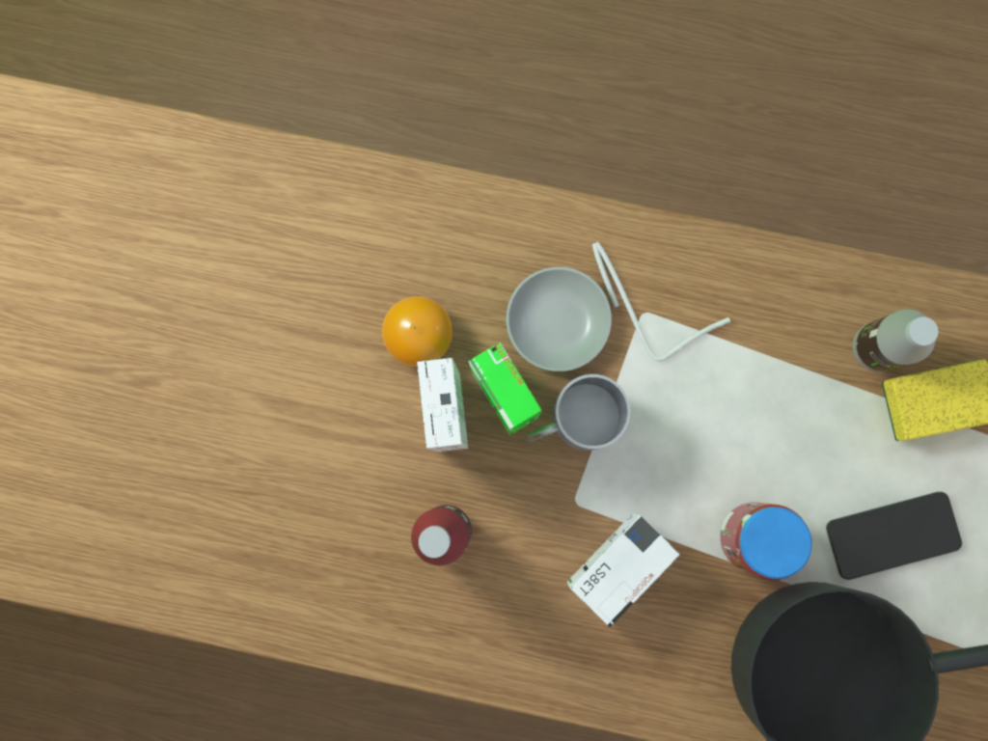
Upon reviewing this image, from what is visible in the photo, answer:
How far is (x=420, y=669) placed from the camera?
1370 mm

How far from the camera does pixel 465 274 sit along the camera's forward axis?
4.622 ft

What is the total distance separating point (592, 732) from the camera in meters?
2.05

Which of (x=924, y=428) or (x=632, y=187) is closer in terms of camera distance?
(x=924, y=428)

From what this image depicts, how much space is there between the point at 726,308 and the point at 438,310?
34.2 cm

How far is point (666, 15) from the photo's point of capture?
85.04 inches

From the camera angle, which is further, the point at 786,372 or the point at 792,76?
the point at 792,76

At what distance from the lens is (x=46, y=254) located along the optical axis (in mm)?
1417

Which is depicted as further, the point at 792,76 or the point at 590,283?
the point at 792,76

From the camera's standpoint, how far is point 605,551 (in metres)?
1.30

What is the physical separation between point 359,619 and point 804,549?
1.669ft

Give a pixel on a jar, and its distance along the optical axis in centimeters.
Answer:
(766, 540), 126.0 centimeters

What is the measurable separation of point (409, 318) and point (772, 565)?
18.78 inches

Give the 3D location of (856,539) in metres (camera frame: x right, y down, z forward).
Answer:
(0.417, 0.195, 1.366)

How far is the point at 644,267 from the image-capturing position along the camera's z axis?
140.7 centimetres

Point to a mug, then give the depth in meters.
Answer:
(588, 414), 1.387 meters

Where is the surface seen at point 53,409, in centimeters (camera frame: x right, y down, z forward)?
(-52.0, 4.6, 140.1)

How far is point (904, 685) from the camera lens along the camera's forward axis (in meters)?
1.33

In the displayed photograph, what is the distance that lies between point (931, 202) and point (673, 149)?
0.47m
